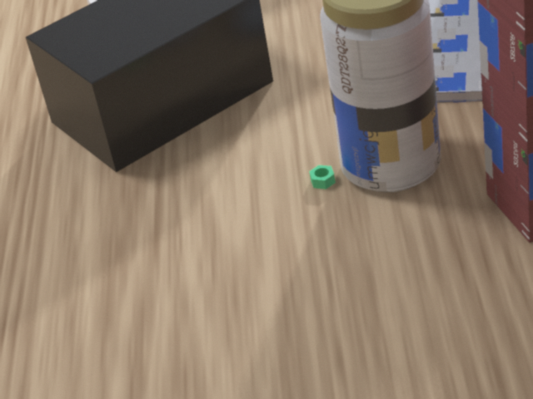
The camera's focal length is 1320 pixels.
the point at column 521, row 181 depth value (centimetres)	82.7
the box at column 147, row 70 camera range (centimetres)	94.6
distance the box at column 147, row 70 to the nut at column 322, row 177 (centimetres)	14.9
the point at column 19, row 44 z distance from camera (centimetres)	113.0
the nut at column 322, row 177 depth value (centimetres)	91.9
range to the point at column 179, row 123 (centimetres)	98.8
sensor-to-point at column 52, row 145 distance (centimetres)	100.9
